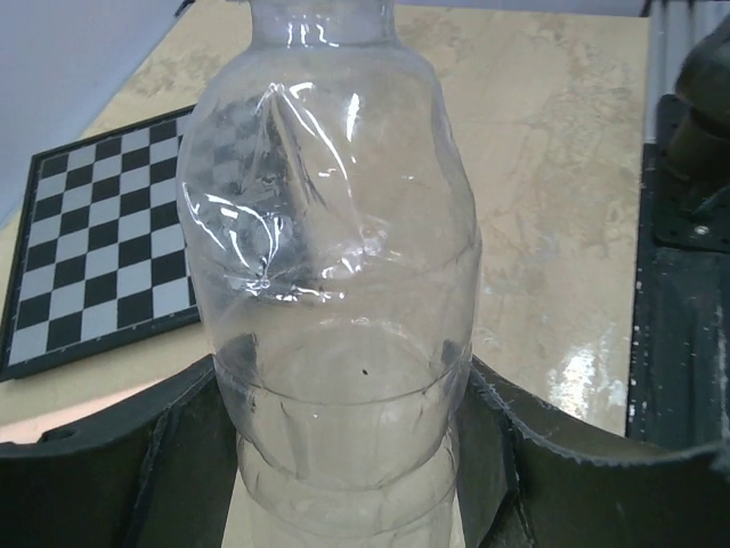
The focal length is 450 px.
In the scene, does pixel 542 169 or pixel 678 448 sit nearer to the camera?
pixel 678 448

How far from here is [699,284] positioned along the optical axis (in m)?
0.377

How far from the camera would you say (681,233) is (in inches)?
15.74

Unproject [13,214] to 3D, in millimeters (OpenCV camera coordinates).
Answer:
(-451, -80, 552)

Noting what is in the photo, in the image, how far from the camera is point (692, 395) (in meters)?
0.335

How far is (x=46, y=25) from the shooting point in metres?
0.576

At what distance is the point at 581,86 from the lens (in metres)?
0.524

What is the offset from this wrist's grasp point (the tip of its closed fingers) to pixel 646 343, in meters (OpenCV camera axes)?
(0.233, 0.029, 0.214)

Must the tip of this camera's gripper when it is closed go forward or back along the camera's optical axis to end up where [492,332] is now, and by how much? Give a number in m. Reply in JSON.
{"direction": "forward", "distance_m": 0.240}

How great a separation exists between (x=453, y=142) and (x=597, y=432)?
46.9 cm

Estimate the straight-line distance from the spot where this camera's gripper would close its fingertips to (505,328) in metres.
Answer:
0.272

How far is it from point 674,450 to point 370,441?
0.340 meters

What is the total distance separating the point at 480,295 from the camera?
40.7cm

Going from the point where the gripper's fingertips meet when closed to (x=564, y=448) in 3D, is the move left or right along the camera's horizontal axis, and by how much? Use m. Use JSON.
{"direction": "right", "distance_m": 0.037}

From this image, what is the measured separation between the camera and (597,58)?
0.544m

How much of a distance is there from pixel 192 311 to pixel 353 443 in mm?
377

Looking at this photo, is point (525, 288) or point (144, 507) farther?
point (525, 288)

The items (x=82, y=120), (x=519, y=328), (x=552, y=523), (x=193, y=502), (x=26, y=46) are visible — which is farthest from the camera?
(x=82, y=120)

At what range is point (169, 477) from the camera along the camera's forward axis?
8.5 cm

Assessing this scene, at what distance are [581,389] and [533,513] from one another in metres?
0.325

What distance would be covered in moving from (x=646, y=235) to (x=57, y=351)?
0.564 m

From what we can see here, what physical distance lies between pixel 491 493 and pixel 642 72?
0.599m

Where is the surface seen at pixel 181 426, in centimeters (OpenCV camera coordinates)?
(-3.9, 3.1, 9.1)

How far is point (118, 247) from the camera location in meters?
0.468

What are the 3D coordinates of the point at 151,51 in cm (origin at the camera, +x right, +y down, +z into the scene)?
(-35.1, -35.8, 69.9)

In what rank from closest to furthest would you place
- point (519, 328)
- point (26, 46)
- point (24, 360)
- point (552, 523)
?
point (552, 523) → point (519, 328) → point (24, 360) → point (26, 46)
